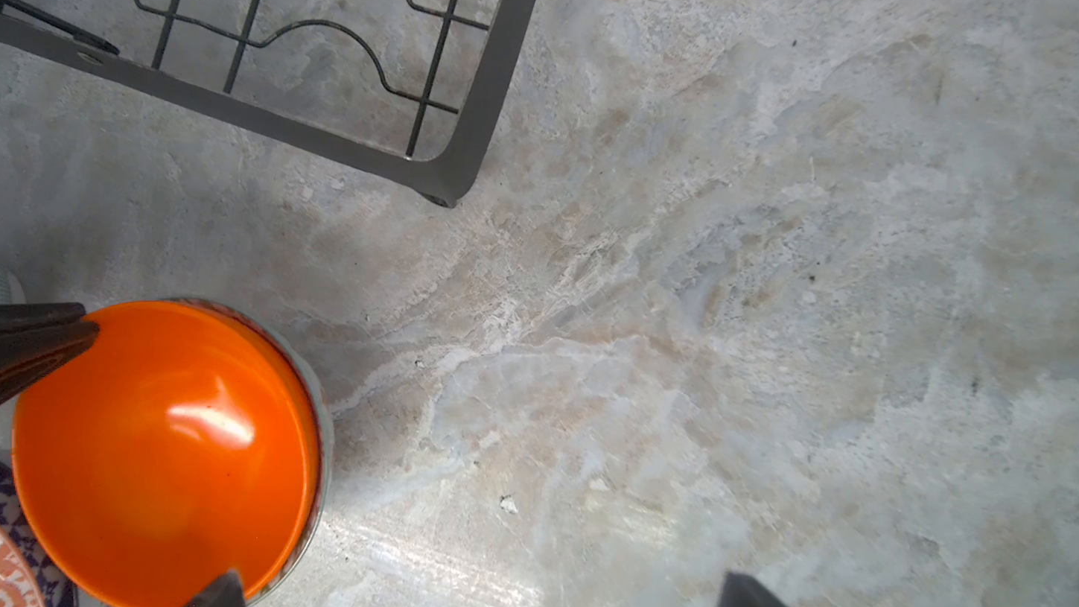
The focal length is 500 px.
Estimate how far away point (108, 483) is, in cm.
20.5
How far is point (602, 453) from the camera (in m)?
0.23
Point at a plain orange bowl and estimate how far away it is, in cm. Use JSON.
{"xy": [166, 433], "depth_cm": 21.5}
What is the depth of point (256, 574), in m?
0.19
